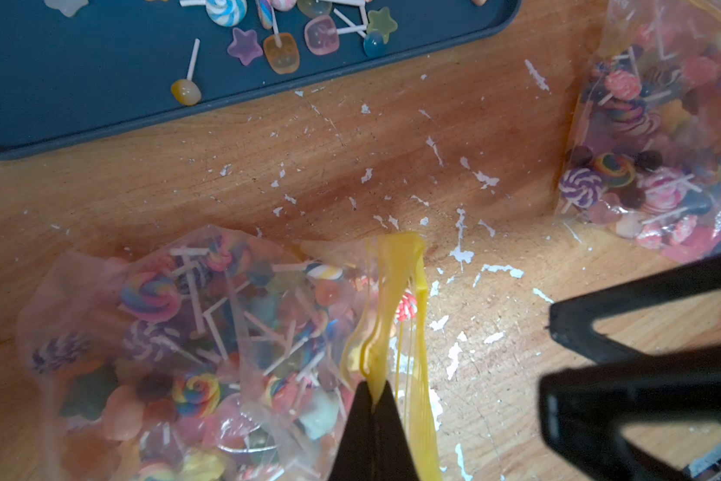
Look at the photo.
From the tips of the fingers, how far is it to the ziploc bag at [198, 356]? [inches] Just the number.
=> 4.4
From the tips of the fingers, how far is it to the yellow zip strip at [712, 8]? [inches] Just the number.
=> 14.4
